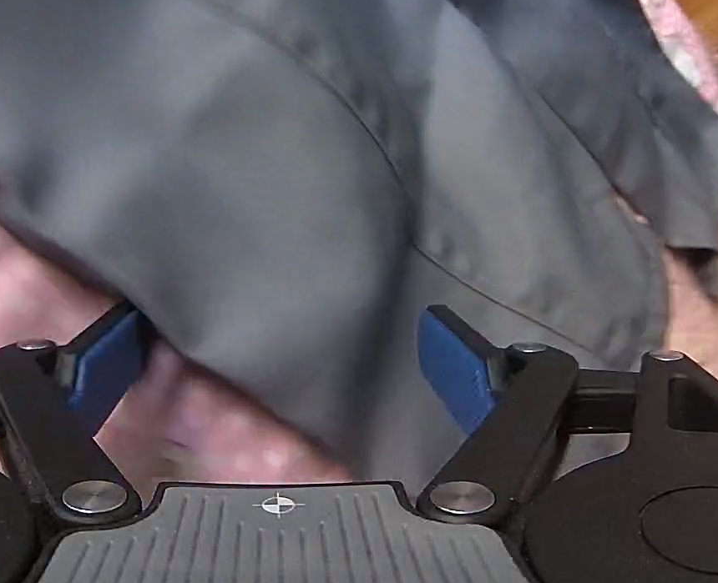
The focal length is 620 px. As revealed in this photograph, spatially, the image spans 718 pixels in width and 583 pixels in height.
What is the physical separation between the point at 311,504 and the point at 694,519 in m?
0.042

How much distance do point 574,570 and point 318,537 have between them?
0.082ft

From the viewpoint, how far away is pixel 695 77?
500 millimetres

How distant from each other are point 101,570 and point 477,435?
0.047m

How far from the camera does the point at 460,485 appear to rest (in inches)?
2.63

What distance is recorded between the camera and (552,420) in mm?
81

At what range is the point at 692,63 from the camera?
19.68 inches

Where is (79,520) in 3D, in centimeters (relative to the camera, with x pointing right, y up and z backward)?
(-2.7, -2.4, -5.6)

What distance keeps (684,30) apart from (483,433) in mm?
573

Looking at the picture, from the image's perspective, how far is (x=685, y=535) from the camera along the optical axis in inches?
2.22

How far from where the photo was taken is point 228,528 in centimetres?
5.8

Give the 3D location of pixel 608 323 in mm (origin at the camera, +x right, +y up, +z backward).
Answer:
(120, -18, -285)

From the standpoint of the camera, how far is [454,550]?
0.057 m

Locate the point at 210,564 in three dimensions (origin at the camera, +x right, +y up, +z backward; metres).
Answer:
(-0.013, -0.026, -0.053)

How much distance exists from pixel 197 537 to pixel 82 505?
13 millimetres

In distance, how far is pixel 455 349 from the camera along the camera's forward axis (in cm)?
11.7

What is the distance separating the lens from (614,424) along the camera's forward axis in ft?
0.309
